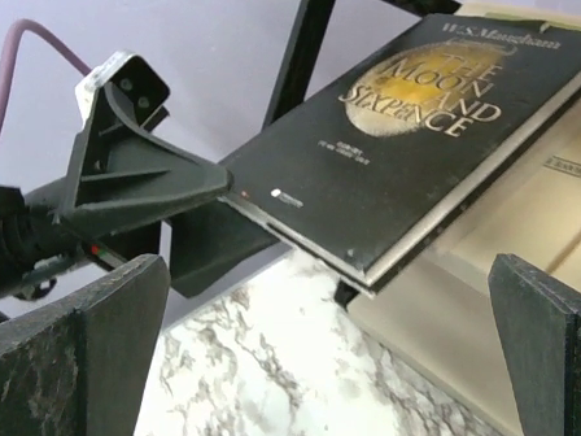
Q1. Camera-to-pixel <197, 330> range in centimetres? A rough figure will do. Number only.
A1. 65

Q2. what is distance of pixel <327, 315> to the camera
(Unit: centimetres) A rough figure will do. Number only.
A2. 60

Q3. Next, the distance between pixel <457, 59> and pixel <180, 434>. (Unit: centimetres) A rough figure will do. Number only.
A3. 44

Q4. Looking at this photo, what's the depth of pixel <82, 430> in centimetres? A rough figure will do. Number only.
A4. 11

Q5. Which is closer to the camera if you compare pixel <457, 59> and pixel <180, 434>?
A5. pixel <457, 59>

